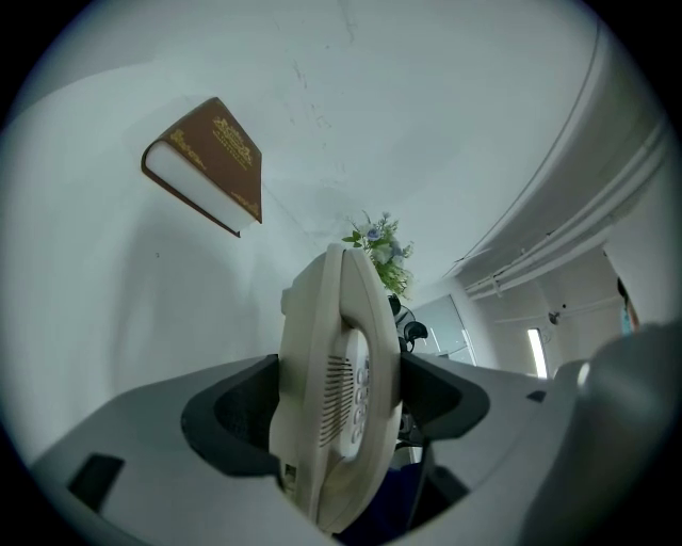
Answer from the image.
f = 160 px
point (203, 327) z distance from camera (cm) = 12.5
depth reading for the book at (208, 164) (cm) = 13.1
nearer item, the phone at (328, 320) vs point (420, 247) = phone at (328, 320)
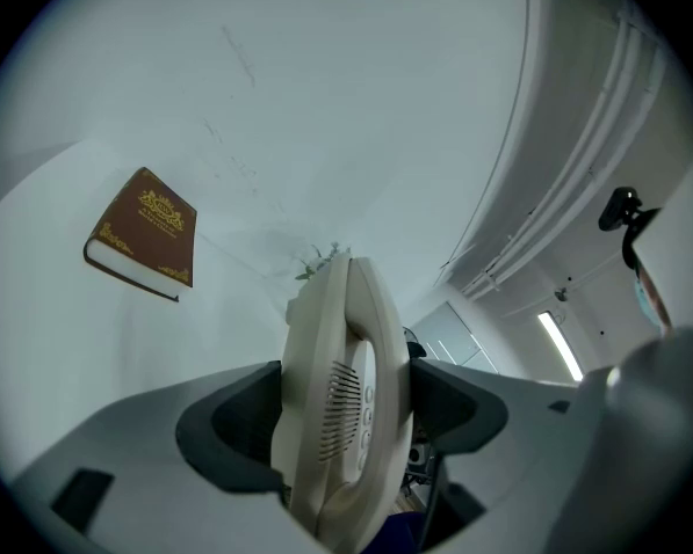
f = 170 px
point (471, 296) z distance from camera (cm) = 275.4
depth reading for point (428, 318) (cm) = 294.7
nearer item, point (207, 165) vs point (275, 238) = point (207, 165)
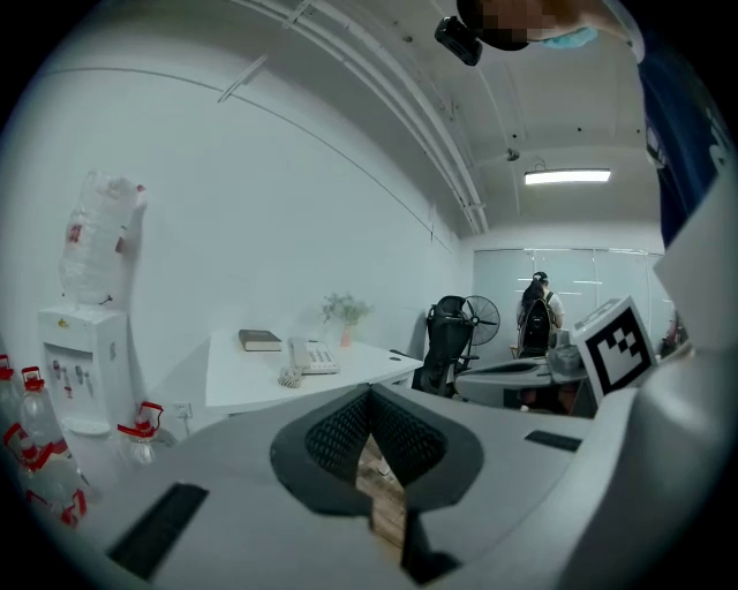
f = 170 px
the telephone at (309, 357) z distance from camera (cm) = 54.1
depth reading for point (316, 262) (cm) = 106.2
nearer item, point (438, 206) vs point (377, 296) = point (377, 296)
